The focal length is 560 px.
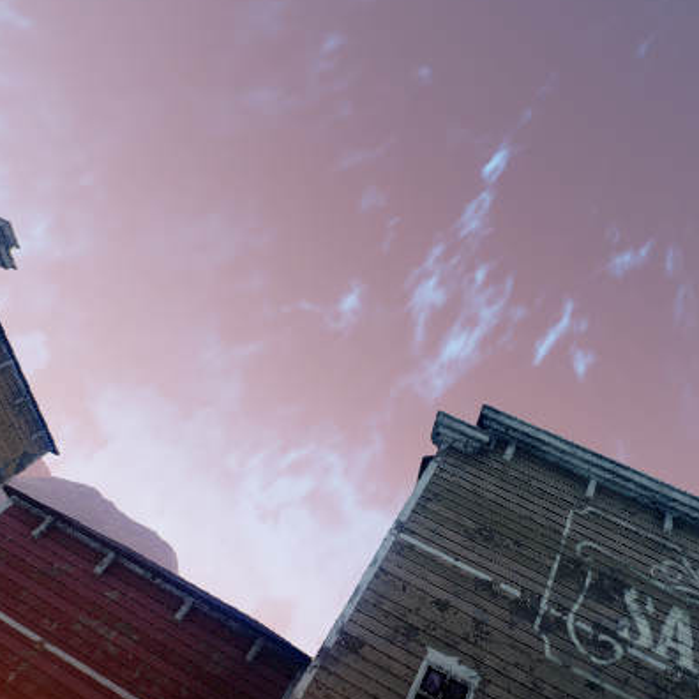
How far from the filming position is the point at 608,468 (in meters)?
11.6

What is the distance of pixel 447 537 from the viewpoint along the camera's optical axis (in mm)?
10459

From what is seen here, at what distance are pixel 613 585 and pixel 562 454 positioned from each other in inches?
119

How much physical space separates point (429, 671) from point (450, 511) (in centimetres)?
505

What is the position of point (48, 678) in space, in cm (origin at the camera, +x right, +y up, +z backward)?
(-563, -635, -1103)

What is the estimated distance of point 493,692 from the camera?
8342 mm

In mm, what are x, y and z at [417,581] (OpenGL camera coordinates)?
(1272, -4236, -9753)

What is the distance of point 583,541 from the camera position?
1054 centimetres

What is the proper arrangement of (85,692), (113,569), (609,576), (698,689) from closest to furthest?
(698,689) → (609,576) → (85,692) → (113,569)

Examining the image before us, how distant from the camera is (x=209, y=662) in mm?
11288

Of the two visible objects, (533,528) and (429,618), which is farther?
(533,528)

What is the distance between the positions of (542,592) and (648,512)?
11.0 ft

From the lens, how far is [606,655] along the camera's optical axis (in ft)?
28.9

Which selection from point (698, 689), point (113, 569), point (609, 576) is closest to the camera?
point (698, 689)

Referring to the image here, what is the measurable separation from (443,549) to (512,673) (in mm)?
2427

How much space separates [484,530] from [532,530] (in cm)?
100

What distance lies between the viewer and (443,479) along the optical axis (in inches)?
454

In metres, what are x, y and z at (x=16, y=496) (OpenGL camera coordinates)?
(-7.62, -3.57, -14.02)

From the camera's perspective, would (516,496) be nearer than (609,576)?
No

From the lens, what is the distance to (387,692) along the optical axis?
328 inches

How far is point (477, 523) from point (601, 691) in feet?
11.6

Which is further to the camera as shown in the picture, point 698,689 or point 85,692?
point 85,692

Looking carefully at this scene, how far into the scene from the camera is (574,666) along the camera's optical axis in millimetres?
8675
